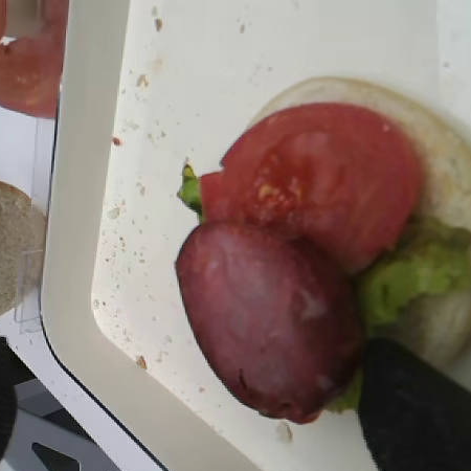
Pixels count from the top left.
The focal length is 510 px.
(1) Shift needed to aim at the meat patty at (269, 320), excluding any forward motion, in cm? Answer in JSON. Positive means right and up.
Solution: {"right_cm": 2, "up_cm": 1}
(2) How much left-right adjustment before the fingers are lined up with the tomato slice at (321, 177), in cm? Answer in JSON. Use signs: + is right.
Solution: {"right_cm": 3}
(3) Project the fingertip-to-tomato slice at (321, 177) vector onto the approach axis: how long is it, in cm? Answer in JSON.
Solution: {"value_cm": 3}
